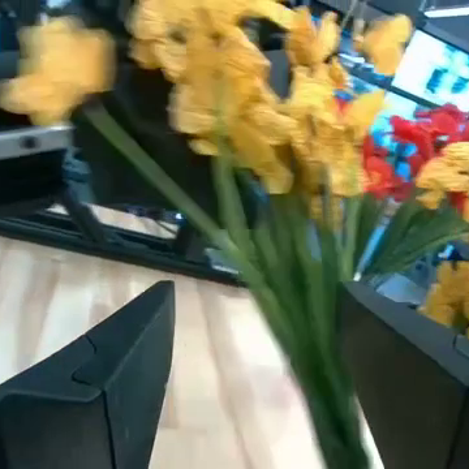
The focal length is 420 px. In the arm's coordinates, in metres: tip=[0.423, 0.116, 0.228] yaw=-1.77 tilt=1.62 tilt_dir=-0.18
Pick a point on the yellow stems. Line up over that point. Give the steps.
Yellow stems: at (300, 261)
Where the gripper would land: below the picture
Offset right in the picture ~ 0.012 m
Offset up in the picture ~ 0.024 m
Picture right, in the arm's axes = (cos(yaw), sin(yaw)) = (cos(-1.77), sin(-1.77)) = (-0.198, -0.980)
Picture up, in the arm's axes = (-sin(yaw), cos(yaw)) = (0.980, -0.198)
Move = offset right * picture right + offset up * picture up = 0.012 * (-0.198, -0.980) + 0.024 * (0.980, -0.198) = (0.021, -0.017) m
New position = tip + move = (0.423, 0.116) + (0.021, -0.017) = (0.444, 0.099) m
Length of the move = sqrt(0.021**2 + (-0.017)**2) = 0.027 m
Lined up to begin with (within 0.02 m)? 0.027 >= 0.02, so no
